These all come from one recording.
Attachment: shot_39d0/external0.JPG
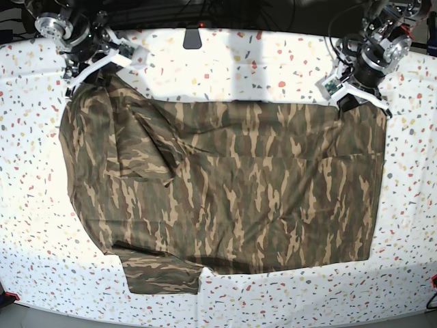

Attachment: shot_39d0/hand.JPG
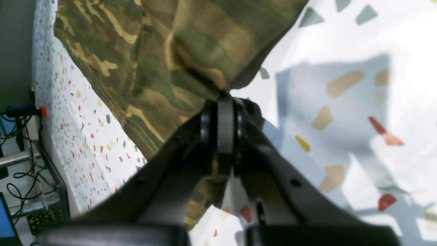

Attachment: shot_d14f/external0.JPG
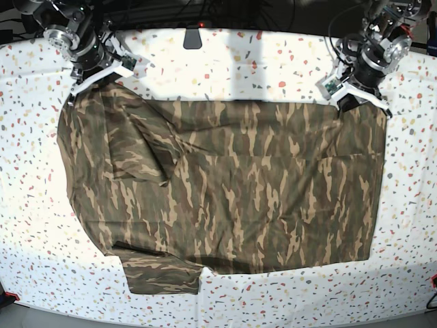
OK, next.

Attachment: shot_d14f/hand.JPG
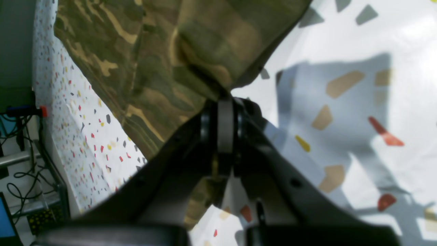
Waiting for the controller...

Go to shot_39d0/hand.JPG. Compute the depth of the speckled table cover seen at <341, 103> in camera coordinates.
9.1 centimetres
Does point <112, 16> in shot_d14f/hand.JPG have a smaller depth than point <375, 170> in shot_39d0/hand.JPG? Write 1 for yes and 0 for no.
0
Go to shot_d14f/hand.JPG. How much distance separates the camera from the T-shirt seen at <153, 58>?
16.7 centimetres
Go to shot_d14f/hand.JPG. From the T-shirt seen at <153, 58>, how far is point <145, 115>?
5.5 centimetres
